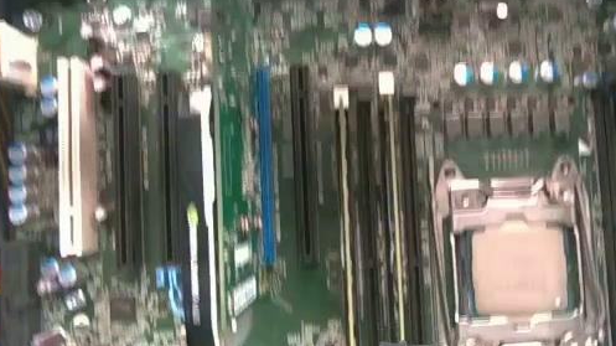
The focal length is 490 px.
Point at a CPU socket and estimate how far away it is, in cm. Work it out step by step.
Position in the image: (518, 292)
Edges: (435, 274), (594, 261)
Span in pixels = √((594 − 435)² + (274 − 261)²) = 160 px
Physical span ≈ 7.5 cm
Depth = focal length × physical span / span in pixels = 490 × 7.5 / 160 = 23.0 cm
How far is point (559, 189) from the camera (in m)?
0.23
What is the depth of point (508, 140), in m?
0.23
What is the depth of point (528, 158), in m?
0.23
